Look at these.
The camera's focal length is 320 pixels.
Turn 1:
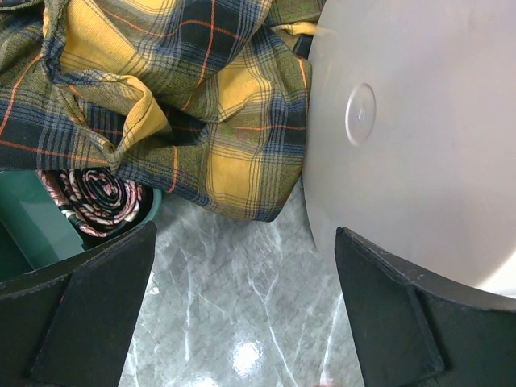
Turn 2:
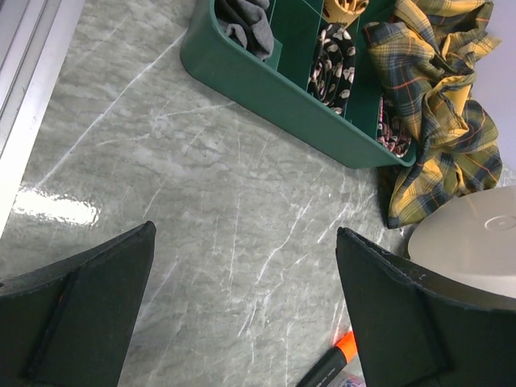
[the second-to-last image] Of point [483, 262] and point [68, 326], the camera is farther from point [483, 262].
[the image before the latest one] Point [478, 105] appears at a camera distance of 11.2 cm.
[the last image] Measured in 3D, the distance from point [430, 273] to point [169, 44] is 30.9 cm.
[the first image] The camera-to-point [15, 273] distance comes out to 24.0 cm.
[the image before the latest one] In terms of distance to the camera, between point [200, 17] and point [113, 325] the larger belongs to point [200, 17].
